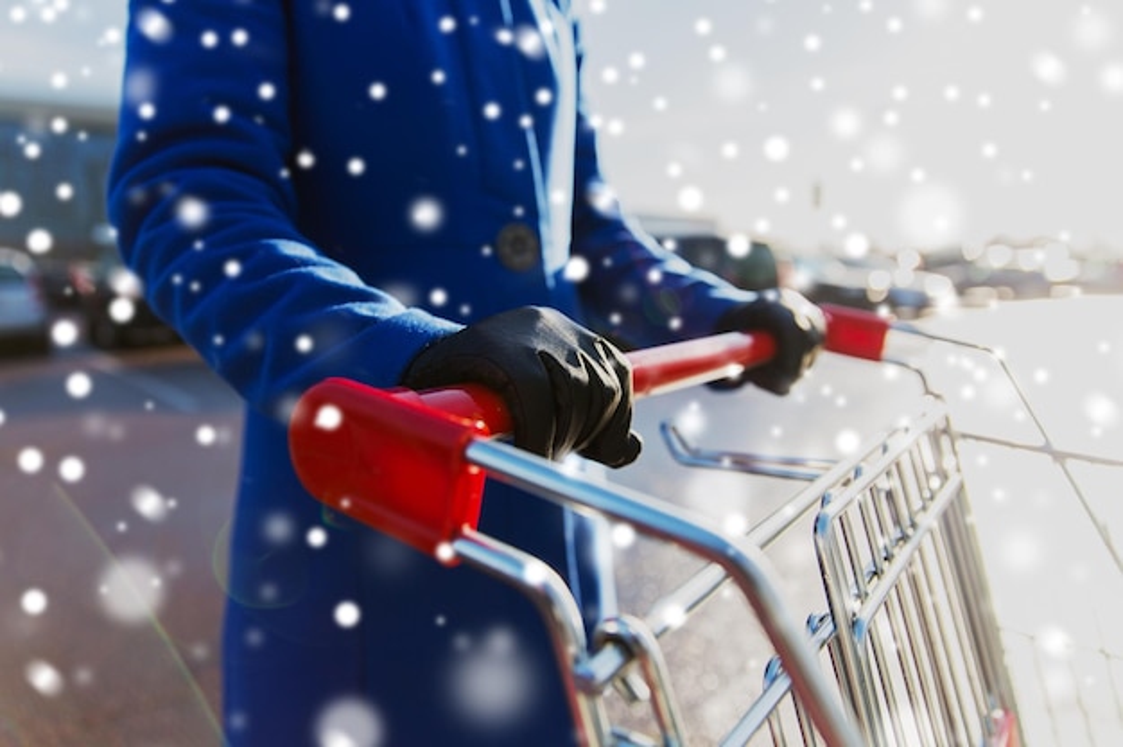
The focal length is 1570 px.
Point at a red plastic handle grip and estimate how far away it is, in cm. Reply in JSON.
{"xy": [435, 433], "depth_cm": 92.6}
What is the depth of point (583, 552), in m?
1.456
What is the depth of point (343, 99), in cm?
127.4
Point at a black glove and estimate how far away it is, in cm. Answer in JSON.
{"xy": [542, 381], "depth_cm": 99.9}
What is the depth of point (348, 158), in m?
1.291
